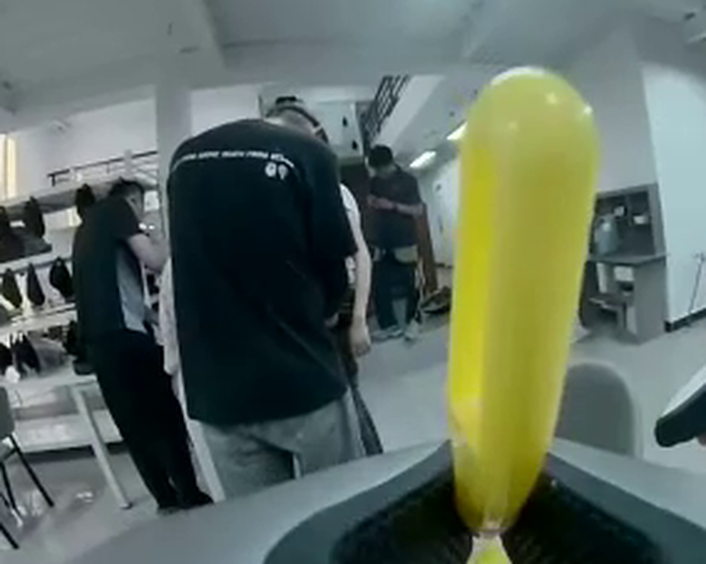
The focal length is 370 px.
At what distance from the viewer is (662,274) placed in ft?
7.913

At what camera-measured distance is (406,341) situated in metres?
3.242

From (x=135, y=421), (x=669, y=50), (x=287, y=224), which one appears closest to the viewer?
(x=287, y=224)

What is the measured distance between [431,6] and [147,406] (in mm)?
3082

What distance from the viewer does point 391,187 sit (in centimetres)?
307.6

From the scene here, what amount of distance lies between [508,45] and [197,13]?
2676mm

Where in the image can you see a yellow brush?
(520, 282)

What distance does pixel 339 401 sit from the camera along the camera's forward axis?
908 mm

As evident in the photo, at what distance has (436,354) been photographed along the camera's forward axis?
325.7 centimetres

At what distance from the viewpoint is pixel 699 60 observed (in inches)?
88.02

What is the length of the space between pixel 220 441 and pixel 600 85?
3826 mm

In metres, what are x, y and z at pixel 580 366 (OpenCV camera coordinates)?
(0.568, 0.230, 0.830)

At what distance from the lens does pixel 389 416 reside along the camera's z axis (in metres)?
2.587

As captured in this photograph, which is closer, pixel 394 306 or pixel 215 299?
pixel 215 299

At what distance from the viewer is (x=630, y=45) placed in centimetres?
224.8

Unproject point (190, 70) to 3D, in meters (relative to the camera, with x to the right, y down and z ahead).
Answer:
(-1.391, -1.643, 2.835)

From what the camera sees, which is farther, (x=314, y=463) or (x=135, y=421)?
(x=135, y=421)

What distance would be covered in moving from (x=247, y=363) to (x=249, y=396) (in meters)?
0.073
